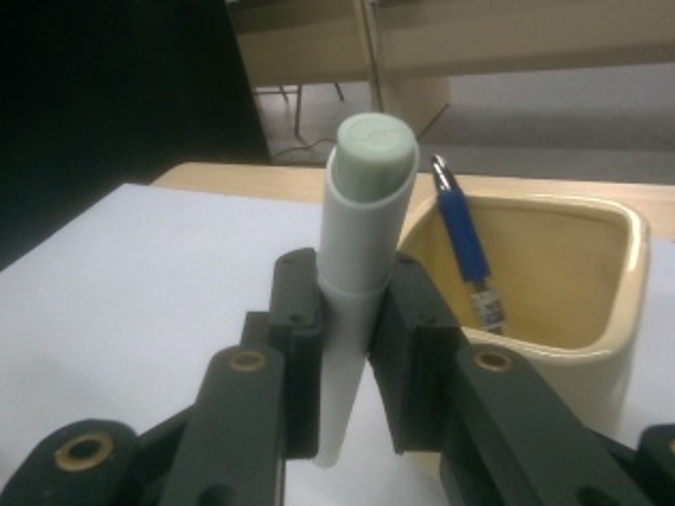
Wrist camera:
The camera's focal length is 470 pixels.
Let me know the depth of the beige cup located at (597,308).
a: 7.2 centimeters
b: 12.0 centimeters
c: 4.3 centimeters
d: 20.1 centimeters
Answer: d
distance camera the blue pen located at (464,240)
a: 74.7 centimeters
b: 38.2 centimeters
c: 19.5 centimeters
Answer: c
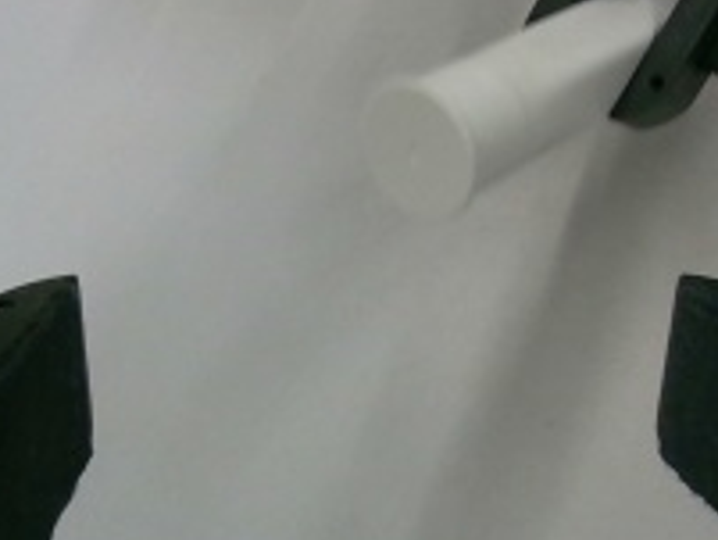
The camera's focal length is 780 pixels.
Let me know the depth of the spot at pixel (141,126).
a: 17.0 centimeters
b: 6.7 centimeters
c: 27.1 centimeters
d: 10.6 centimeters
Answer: c
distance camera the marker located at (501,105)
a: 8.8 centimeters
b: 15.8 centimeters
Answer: b
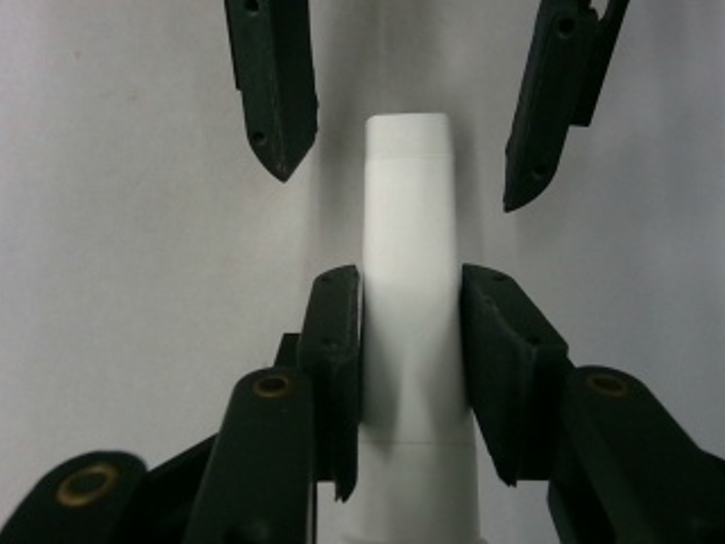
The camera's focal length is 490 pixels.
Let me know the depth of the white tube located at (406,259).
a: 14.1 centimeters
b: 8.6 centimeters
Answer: b
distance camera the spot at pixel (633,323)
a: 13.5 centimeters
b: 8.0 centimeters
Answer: a
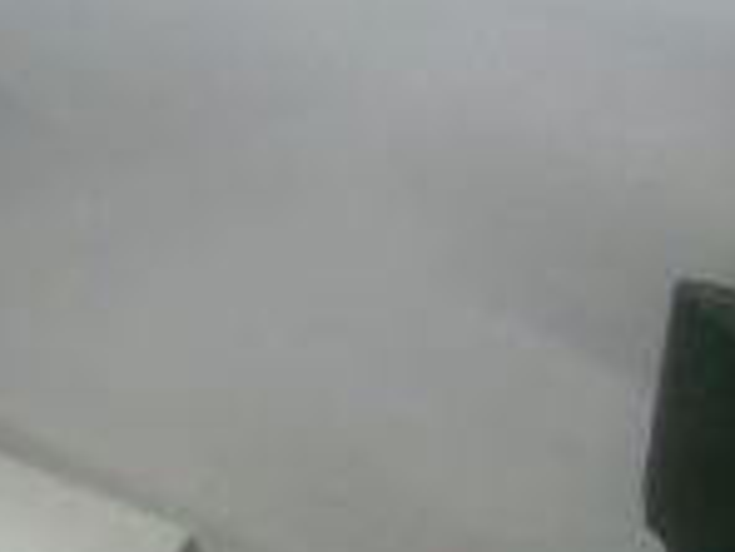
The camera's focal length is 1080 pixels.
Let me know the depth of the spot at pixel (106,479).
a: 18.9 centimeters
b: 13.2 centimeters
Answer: a
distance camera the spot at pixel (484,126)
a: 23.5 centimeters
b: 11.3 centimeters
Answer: a
